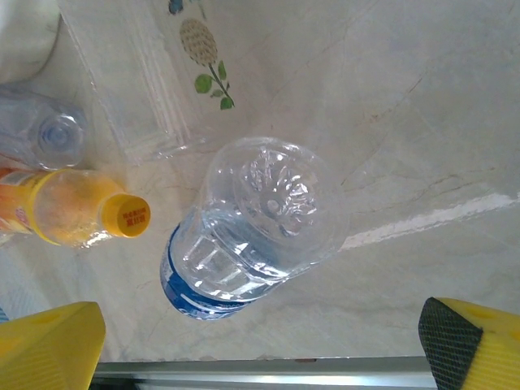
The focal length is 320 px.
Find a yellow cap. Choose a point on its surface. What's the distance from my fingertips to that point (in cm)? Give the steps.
Where the fingertips would meet: at (261, 316), depth ~ 9.3 cm
Yellow cap: at (125, 213), depth ~ 22.0 cm
Ahead = object depth - fingertip depth = 22.0 - 9.3 = 12.7 cm
Right of the fingertips ~ -9.2 cm
Down from the fingertips ~ -2.3 cm
Distance = sqrt(ahead**2 + right**2 + down**2) = sqrt(12.7**2 + (-9.2)**2 + (-2.3)**2) = 15.8 cm
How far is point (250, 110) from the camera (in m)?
0.182
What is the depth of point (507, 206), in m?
0.136
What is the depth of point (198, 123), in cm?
14.4
